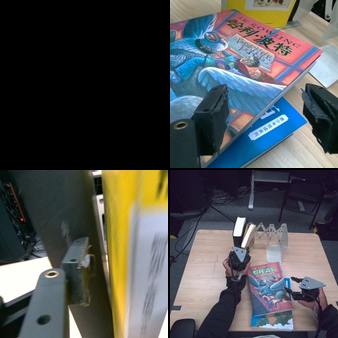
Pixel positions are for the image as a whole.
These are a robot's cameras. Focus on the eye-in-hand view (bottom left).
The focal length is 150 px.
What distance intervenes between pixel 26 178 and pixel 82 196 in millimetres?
31

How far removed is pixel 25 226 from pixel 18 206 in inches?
9.50

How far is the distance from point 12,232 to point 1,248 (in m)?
0.183

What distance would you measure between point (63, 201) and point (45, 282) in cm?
5.2

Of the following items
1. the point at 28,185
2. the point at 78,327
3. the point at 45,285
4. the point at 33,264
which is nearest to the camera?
the point at 45,285

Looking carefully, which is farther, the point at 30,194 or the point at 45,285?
the point at 30,194

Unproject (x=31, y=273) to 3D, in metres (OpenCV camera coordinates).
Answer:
(-0.115, 0.045, 0.362)

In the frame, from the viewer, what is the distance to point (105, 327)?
157 millimetres

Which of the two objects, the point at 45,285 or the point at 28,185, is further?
the point at 28,185

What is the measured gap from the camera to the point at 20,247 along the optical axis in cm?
154.2

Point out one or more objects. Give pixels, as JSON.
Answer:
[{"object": "yellow book", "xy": [152, 250]}]

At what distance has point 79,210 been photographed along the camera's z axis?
0.099m

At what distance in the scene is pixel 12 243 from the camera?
4.982ft

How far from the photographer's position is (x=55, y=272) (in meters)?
0.077

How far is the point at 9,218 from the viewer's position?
1.464 meters

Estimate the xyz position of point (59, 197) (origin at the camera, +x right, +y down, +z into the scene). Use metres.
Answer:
(-0.015, -0.034, 0.095)

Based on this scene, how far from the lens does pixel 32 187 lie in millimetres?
91

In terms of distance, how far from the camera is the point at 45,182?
90 mm
